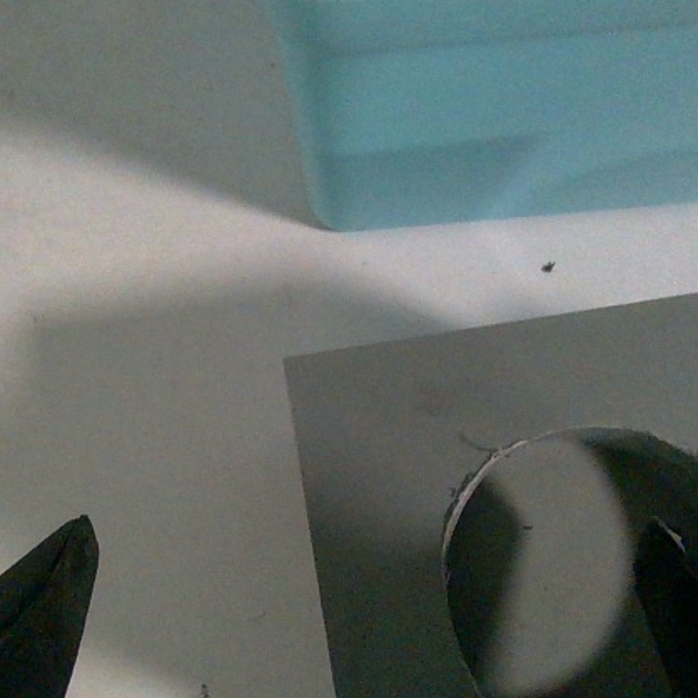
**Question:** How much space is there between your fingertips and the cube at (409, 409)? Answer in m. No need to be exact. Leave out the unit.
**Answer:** 0.02

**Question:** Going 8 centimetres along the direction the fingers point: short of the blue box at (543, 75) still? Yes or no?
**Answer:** no

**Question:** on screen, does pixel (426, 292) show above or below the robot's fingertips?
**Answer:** above

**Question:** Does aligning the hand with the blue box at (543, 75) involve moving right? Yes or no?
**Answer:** yes

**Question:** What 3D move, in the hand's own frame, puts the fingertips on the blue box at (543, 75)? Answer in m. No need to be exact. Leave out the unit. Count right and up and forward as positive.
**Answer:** (0.04, 0.06, 0.06)

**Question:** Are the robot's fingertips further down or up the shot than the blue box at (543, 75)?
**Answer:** down

